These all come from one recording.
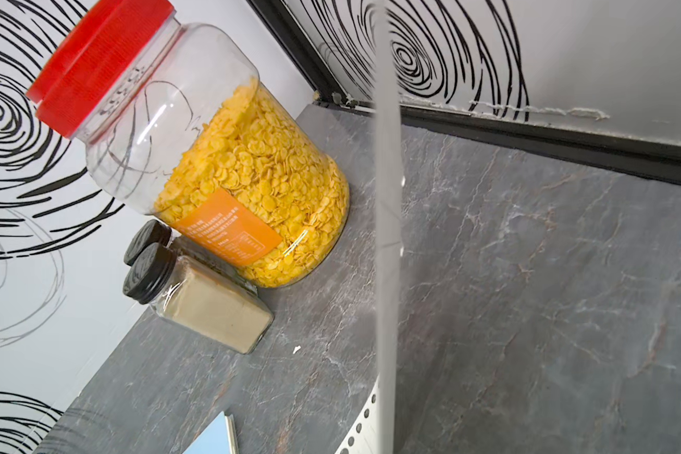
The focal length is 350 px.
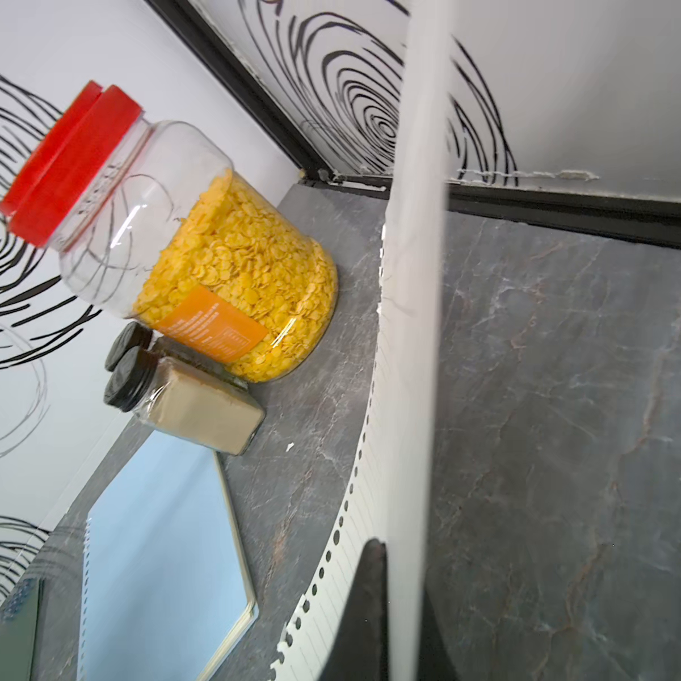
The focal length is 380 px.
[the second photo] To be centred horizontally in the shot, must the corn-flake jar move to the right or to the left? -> right
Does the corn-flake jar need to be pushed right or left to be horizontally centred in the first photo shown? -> right
